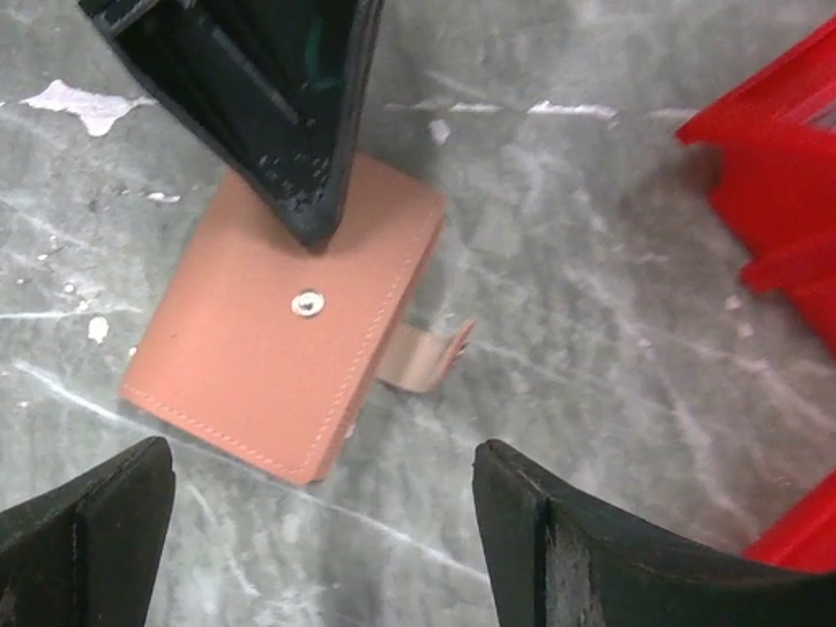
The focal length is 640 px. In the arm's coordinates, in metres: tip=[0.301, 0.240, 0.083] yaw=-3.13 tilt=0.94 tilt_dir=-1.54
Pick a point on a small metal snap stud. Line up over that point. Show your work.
Small metal snap stud: at (307, 304)
Where the gripper would land: (339, 437)
Gap right in the image ≈ -0.011 m
Gap up in the image ≈ 0.041 m
Image right, in the arm's axes = (cos(yaw), sin(yaw)) = (cos(-3.13), sin(-3.13)) = (-1.000, -0.012)
Image up, in the arm's axes = (-sin(yaw), cos(yaw)) = (0.012, -1.000)
Move = gap right × image right + gap up × image up = -0.011 × (-1.000, -0.012) + 0.041 × (0.012, -1.000) = (0.011, -0.041) m
Goal = tip + move = (0.301, 0.240) + (0.011, -0.041) = (0.312, 0.199) m
Distance to move = √(0.011² + (-0.041)²) = 0.042 m
Already lined up (within 0.02 m)? 0.042 ≥ 0.02, so no
